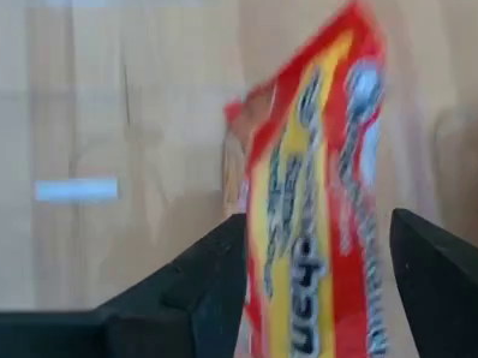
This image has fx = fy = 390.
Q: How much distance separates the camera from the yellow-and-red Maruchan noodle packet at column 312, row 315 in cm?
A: 12
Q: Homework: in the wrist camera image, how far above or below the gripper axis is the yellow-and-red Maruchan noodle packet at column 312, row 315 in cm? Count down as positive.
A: 3
